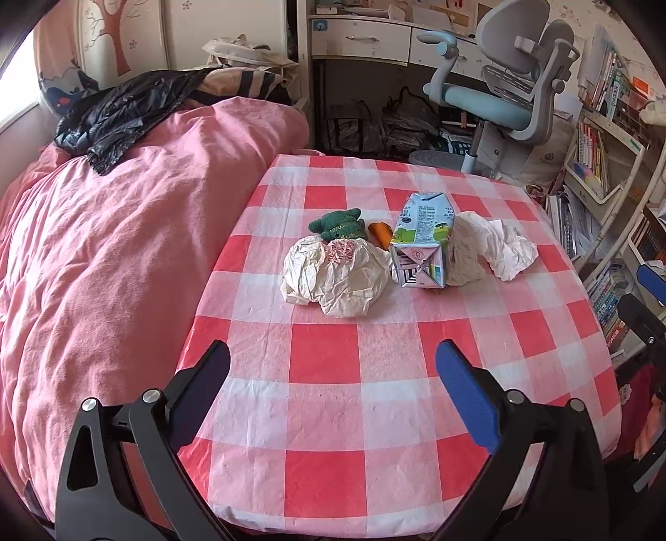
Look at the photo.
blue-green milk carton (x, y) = x=423, y=241
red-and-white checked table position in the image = x=325, y=357
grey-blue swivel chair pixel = x=512, y=87
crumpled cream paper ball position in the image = x=333, y=276
